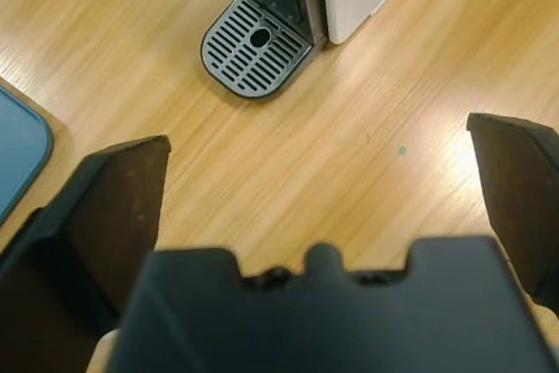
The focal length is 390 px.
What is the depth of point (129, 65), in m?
0.370
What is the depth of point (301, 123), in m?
0.350
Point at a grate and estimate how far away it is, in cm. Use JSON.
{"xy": [253, 52], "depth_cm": 33.6}
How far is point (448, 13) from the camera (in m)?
0.355
